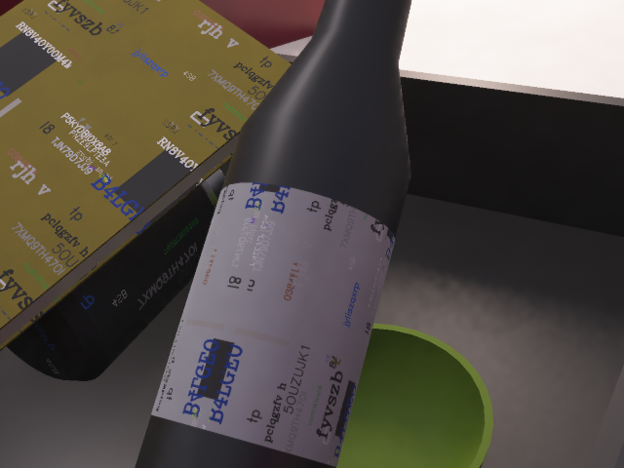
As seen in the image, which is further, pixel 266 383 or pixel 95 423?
pixel 95 423

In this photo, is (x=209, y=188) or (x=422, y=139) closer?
(x=209, y=188)

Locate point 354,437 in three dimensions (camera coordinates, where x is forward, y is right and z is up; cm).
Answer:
(34.6, 1.7, -8.0)

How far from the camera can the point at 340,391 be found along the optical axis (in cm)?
26.1

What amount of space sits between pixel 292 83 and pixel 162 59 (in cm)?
12.5

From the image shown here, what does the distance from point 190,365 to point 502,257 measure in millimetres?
216

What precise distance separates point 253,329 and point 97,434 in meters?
0.151

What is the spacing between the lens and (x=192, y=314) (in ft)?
0.873

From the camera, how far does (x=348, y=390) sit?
0.871 feet

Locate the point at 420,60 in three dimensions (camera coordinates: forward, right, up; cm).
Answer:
(61.5, 7.7, 12.2)

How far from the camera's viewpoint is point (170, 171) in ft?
1.168

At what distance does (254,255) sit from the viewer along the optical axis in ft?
0.851

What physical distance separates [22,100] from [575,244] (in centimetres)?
26.8

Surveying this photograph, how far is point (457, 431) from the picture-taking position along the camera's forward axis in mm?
332

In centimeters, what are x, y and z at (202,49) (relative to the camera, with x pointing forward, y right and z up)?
(39.0, -4.9, 8.3)

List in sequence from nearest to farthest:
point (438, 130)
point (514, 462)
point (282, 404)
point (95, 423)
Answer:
point (282, 404)
point (514, 462)
point (95, 423)
point (438, 130)

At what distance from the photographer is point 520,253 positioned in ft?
1.408

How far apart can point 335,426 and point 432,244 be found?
19.8 cm

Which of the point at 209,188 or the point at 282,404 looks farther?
the point at 209,188

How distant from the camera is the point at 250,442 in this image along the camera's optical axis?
245 mm

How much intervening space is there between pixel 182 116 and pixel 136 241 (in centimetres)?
5.8

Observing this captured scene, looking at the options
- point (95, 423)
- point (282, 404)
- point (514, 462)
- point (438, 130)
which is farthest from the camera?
point (438, 130)

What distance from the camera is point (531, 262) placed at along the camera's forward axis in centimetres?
42.2
